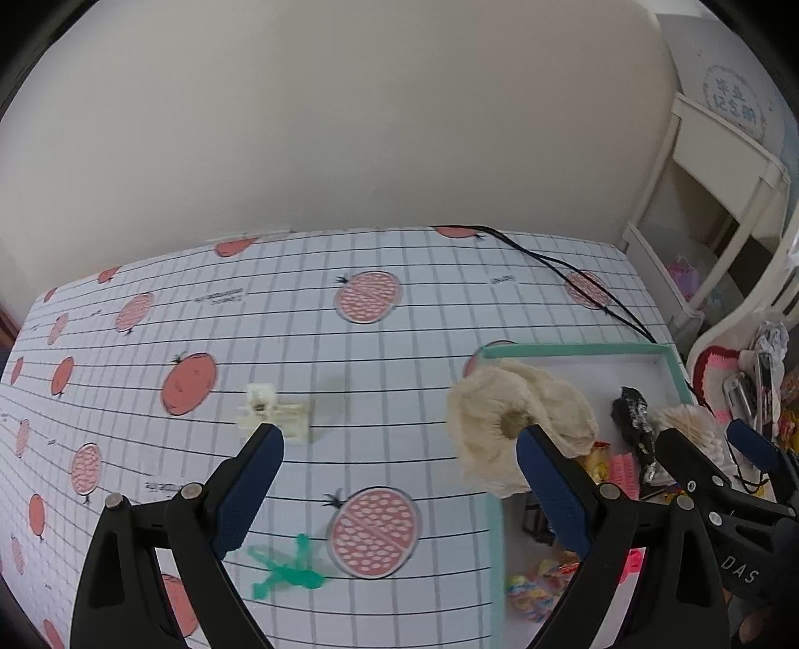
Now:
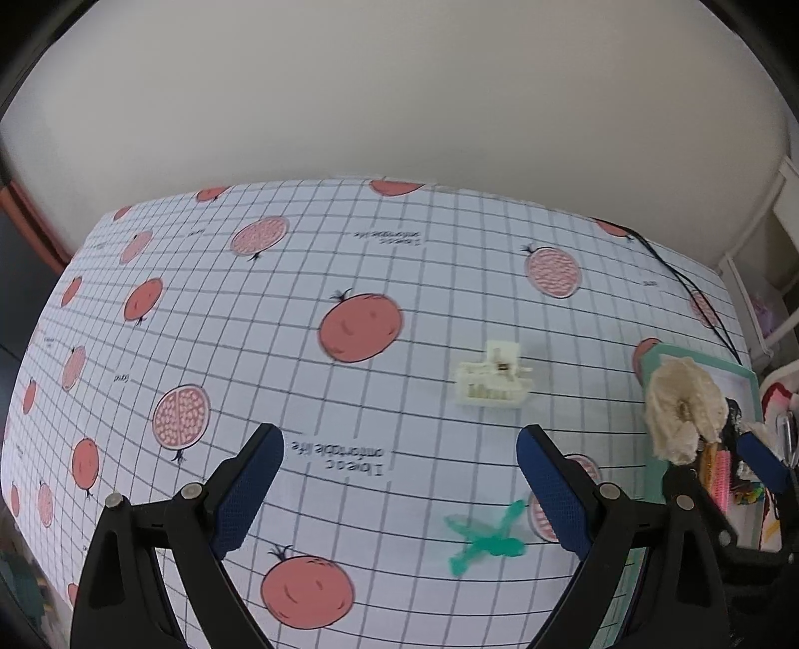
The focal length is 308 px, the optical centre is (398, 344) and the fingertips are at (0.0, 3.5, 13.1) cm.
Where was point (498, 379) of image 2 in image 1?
[255, 419]
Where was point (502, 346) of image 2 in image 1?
[260, 388]
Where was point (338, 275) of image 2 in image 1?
[178, 341]
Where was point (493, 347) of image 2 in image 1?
[252, 390]
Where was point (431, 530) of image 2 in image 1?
[239, 556]
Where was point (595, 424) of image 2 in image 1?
[405, 451]
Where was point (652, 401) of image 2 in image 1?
[455, 421]
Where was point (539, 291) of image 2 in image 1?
[345, 321]
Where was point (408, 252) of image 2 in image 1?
[230, 309]
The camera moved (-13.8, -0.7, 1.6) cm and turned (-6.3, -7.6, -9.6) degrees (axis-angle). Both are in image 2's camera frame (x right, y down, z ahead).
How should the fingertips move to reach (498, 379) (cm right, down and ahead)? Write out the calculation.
Same point in image 1: (255, 419)
Lens distortion: too large to triangulate
Depth by eye ≈ 18.4 cm
Right of the camera ≈ 6.2 cm
Down from the camera ≈ 2.2 cm
Offset = (right, down, depth) - fingertips = (6.2, 2.2, 18.4) - (0.0, 3.5, 13.1) = (6.2, -1.3, 5.3) cm
Between the fingers? no
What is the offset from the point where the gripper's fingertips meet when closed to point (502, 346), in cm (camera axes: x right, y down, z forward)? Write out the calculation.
Same point in image 1: (260, 388)
Lens distortion: too large to triangulate
Depth by eye ≈ 19.1 cm
Right of the camera ≈ 6.7 cm
Down from the camera ≈ 0.1 cm
Offset = (right, down, depth) - fingertips = (6.7, 0.1, 19.1) - (0.0, 3.5, 13.1) = (6.7, -3.4, 6.0) cm
Between the fingers? no
